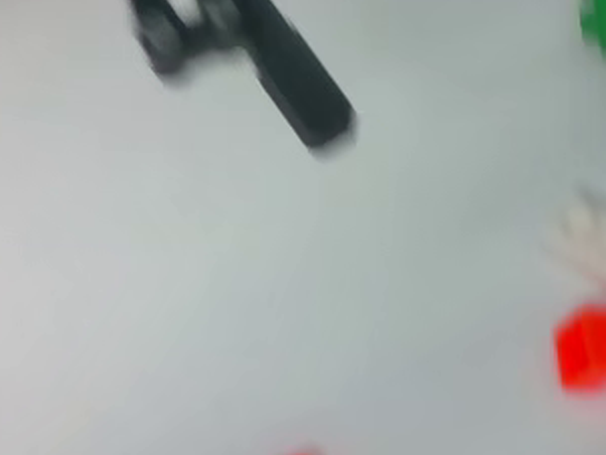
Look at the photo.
(1) What is the Euclidean distance between the point at (x=365, y=234) and the point at (x=17, y=397) (centimeters)? Number only.
Solution: 10.6
(2) What is the Euclidean distance between the point at (x=363, y=228) and the point at (x=222, y=242) (centimeters)? Number only.
Solution: 4.1
(3) What is the Euclidean distance between the point at (x=409, y=357) and the point at (x=556, y=59) (centimeters)? Number only.
Solution: 9.5
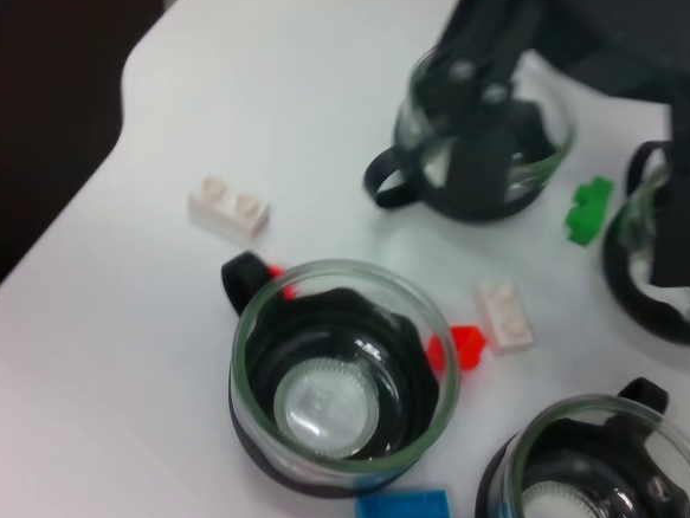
(4) What is the Euclidean distance between the point at (x=122, y=46) and the point at (x=247, y=311) (centimeters)? Number only.
Solution: 63.1
(5) What is the Euclidean distance between the point at (x=397, y=446) and the point at (x=59, y=484) (centimeters)? Number only.
Solution: 11.4
(6) What is the Euclidean distance between the point at (x=133, y=188) and the point at (x=631, y=270) (centimeters)? Number only.
Solution: 21.0
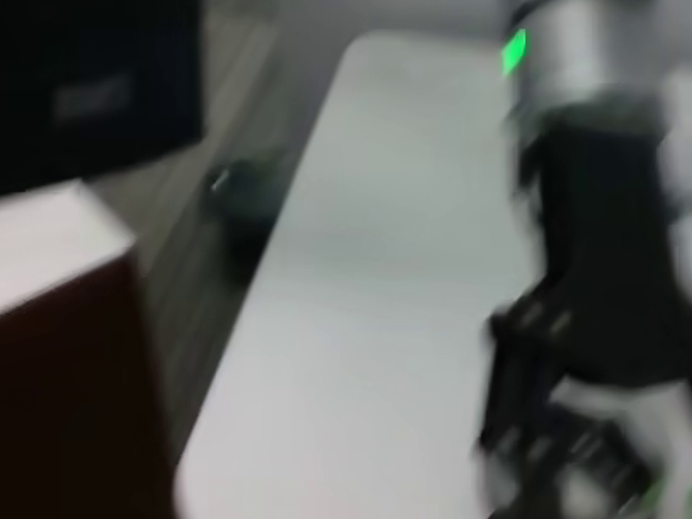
(7) What is the Euclidean distance between the point at (x=352, y=405) and the point at (x=123, y=494) (centimeters)? Number only.
Solution: 62.1
(8) What is the Euclidean distance between the point at (x=50, y=310) and the point at (x=233, y=371) (centimeters)? Number only.
Solution: 38.6
(9) What is the Euclidean distance between the point at (x=170, y=24) and the point at (x=92, y=492) (centimeters)? Number only.
Solution: 49.6
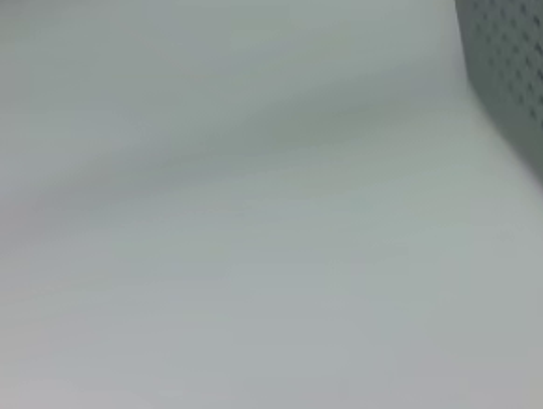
(10) What is the Euclidean distance between the point at (x=176, y=228) and the point at (x=226, y=211) (centimeters)? Number only.
Solution: 2.1
(11) What is the Euclidean distance between the point at (x=236, y=329) and the point at (x=501, y=378) (centimeters)? Number only.
Solution: 9.3
(12) What is the Euclidean distance between the point at (x=103, y=17) and the point at (x=478, y=10) (centimeters)? Number only.
Solution: 27.0
